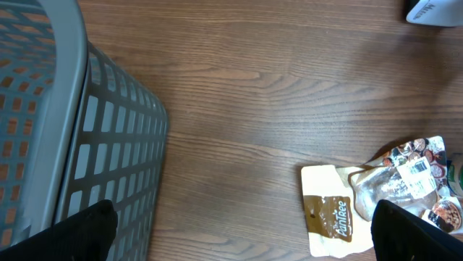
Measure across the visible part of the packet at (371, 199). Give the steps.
Real size: about 19.8 cm
Endpoints: (305, 213), (446, 184)
Size in pixels = sqrt((446 - 305)^2 + (213 - 184)^2) = 144 px
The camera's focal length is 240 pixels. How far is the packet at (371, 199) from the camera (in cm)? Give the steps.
Depth = focal length * real size / size in pixels = 240 * 19.8 / 144 = 33.0 cm
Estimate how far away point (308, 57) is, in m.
0.394
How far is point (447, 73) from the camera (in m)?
0.369
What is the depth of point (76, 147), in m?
0.157
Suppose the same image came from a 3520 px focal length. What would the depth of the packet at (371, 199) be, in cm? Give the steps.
Depth = focal length * real size / size in pixels = 3520 * 19.8 / 144 = 484.0 cm
